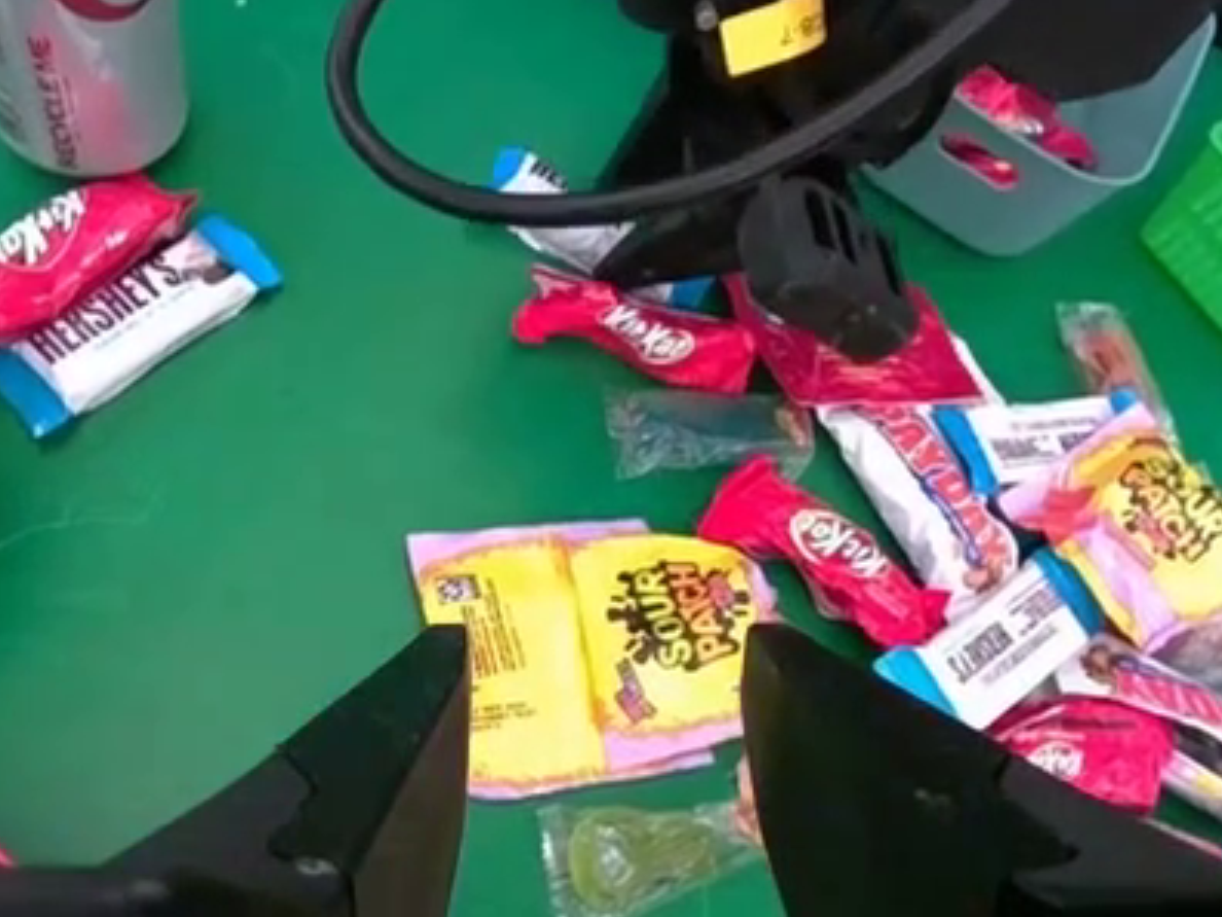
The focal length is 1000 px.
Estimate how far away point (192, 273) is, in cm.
32.3
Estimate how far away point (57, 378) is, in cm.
30.0
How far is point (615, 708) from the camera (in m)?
0.291
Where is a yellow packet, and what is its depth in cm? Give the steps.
Pixel: (665, 585)
Edges: (665, 535), (665, 736)
Size in the image = 736 - 535 = 201 px
Real size ≈ 6.2 cm
Distance = focal length * real size / size in the image = 1000 * 6.2 / 201 = 30.8 cm
